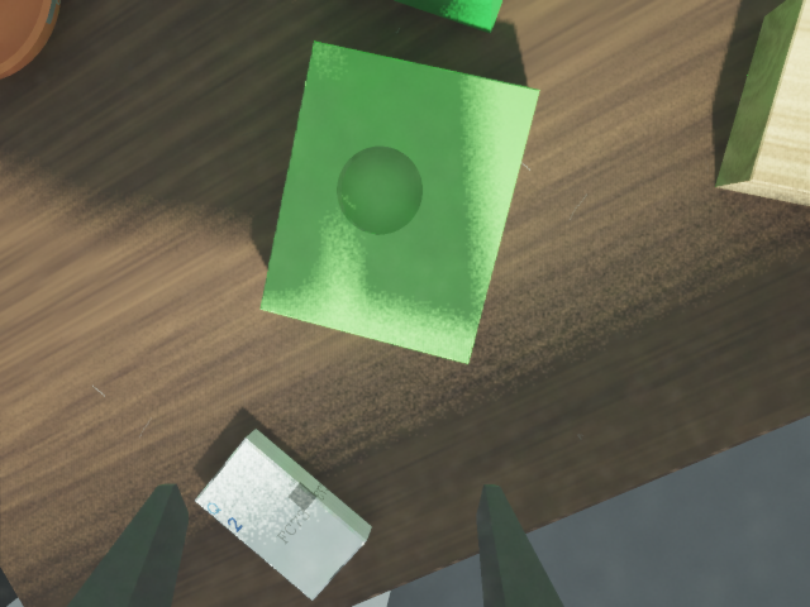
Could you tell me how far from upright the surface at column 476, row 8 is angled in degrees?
0
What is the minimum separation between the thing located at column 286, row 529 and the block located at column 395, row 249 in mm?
49
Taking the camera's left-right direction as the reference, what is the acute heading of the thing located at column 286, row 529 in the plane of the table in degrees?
39
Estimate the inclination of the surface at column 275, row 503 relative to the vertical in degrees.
90
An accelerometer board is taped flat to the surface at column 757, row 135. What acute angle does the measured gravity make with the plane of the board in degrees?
1
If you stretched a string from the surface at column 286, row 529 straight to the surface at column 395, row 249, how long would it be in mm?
108
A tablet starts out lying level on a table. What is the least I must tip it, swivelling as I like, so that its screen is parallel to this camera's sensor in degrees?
10
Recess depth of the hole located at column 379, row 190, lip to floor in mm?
6
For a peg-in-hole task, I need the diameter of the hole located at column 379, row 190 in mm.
26
